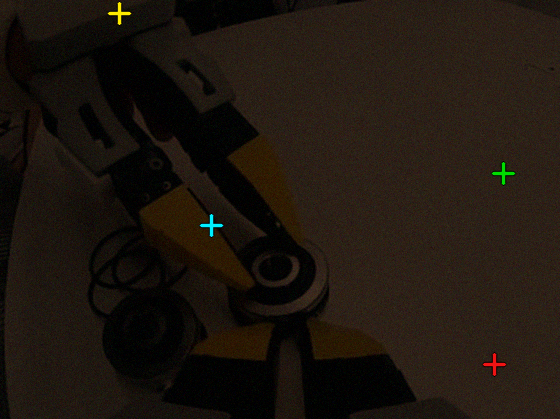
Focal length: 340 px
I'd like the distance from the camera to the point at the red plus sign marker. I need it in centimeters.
10.2cm.
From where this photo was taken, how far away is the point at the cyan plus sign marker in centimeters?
11.8cm.
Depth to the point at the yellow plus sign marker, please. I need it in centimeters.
11.2cm.
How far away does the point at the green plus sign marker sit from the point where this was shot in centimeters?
18.0cm.
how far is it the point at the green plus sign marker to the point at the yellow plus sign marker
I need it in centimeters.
23.1cm.
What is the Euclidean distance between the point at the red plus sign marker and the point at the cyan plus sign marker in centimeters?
12.3cm.
